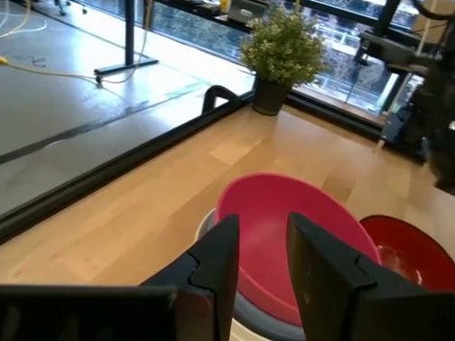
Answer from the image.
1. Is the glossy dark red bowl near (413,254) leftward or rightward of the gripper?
Right
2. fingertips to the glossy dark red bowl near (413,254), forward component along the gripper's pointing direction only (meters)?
0.211 m
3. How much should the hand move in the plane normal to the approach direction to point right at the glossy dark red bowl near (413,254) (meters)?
Right by 0.200 m and down by 0.159 m
